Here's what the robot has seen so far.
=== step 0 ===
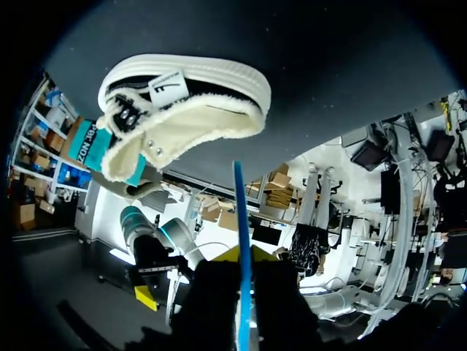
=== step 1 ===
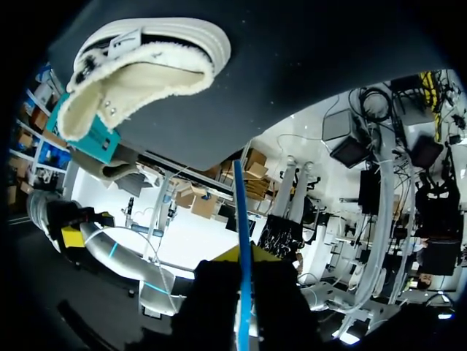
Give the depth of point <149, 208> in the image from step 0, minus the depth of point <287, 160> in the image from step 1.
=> 95 centimeters
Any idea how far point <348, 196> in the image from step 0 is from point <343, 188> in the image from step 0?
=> 45 centimeters
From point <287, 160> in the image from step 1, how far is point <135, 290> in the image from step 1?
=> 414 centimeters
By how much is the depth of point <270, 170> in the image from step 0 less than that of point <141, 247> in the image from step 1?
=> 235 centimeters
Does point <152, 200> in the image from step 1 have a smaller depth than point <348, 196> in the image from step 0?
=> no
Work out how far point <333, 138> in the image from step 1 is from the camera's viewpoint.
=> 78 centimeters
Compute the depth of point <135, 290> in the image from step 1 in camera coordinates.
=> 225 centimeters
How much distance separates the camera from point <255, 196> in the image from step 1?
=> 305 centimeters
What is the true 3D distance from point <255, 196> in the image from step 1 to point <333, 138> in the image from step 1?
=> 235 centimeters
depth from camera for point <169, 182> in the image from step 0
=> 134 centimeters
